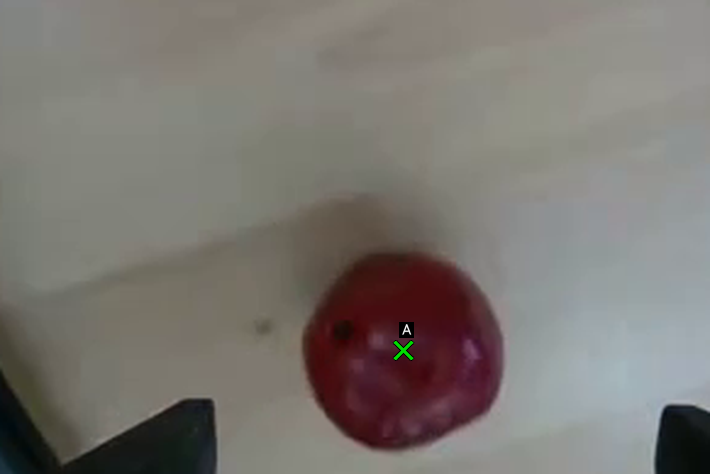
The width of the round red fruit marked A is 4.7cm.
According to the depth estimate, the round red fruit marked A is 17.5cm from the camera.
